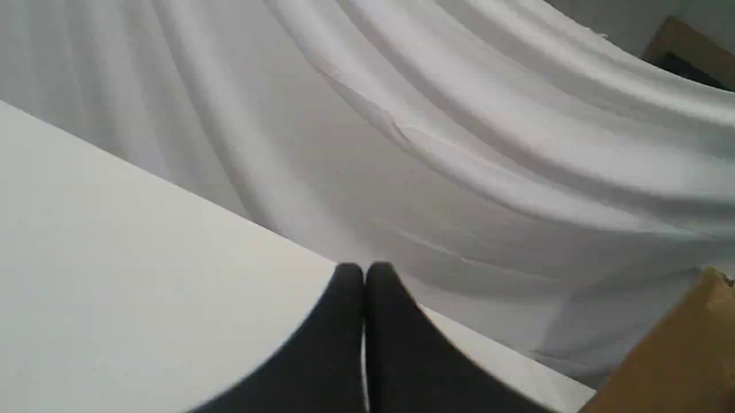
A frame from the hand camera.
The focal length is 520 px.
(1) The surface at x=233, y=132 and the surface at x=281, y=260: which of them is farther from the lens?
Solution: surface at x=233, y=132
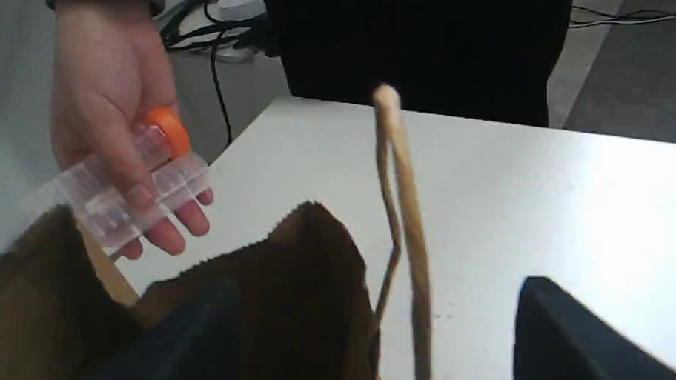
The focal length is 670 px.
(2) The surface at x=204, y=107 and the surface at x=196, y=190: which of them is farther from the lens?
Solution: surface at x=204, y=107
